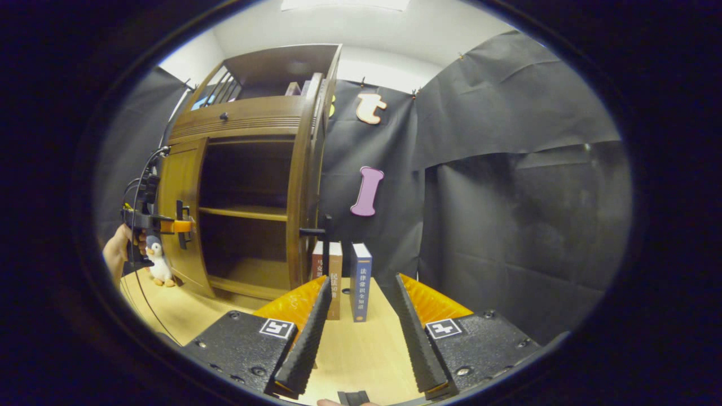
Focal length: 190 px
Give the depth of point x=335, y=104 relative to the camera. Reply in plain English. Answer: Approximately 104.2 cm.
What's the depth to point x=295, y=238? Reply in plain English. Answer: Estimated at 15.9 cm.
How far is point x=267, y=126 from me, looking through this camera? Reply in plain English. Answer: Approximately 38.1 cm.
How far is point x=232, y=141 from where the picture was taken? Reply in plain English. Answer: I'd say 36.9 cm.
Of point x=361, y=161 and point x=250, y=111, which lies nearer to the camera? Reply in plain English. Answer: Point x=250, y=111 sits closer.
